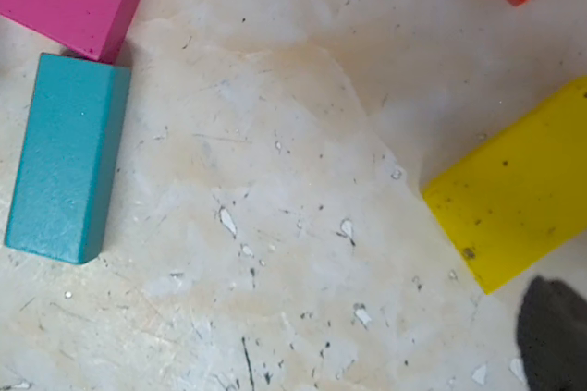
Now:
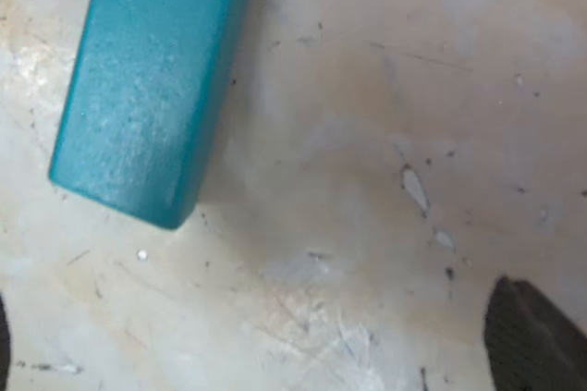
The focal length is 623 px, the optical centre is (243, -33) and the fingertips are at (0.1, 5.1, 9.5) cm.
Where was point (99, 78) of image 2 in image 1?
[32, 175]
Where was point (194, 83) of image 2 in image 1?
[89, 169]
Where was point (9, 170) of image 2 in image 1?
out of view
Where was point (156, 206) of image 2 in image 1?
[71, 251]
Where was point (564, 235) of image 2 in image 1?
[312, 235]
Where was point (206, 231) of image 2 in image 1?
[107, 271]
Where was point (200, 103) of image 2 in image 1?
[93, 181]
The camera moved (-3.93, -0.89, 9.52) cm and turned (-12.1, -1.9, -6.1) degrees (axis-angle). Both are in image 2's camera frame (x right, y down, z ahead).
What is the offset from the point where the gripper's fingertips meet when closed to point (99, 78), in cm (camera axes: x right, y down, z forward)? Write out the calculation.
Same point in image 1: (32, 175)
Lens distortion: small, but non-square pixels can throw off triangulation
Depth ≈ 12.7 cm
Right of the camera ≈ -2.9 cm
Down from the camera ≈ 2.1 cm
From the fingertips = (right, down, depth) - fingertips = (-2.9, 2.1, 12.7) - (0.1, 5.1, 9.5) = (-3.0, -3.0, 3.2) cm
Between the fingers? no
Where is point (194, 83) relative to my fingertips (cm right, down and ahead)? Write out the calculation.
Same point in image 1: (89, 169)
Lens distortion: small
Without the rotation = (89, 169) rotated by (12.1, 1.9, 6.1) degrees = (104, 15)
Shift in x = 104 - 194 = -90 px
Pixels from centre = 104 - 243 = -139 px
Depth = (focal length × move right - pixels from centre × move ahead) / shift = (623 × (-3.93) - (-139) × 9.52) / (-90) = (-2448.39 - (-1323.28)) / (-90) = -1125.11 / (-90) = 12.5 cm
Right of the camera = (x - centre x) × depth / focal length = (194 - 243) × 12.5 / 623 = -1.0 cm
Down from the camera = (y - centre y) × depth / focal length = (83 - (-33)) × 12.5 / 623 = 2.3 cm
From the fingertips = (right, down, depth) - fingertips = (-1.0, 2.3, 12.5) - (0.1, 5.1, 9.5) = (-1.1, -2.8, 3.0) cm
Between the fingers? no
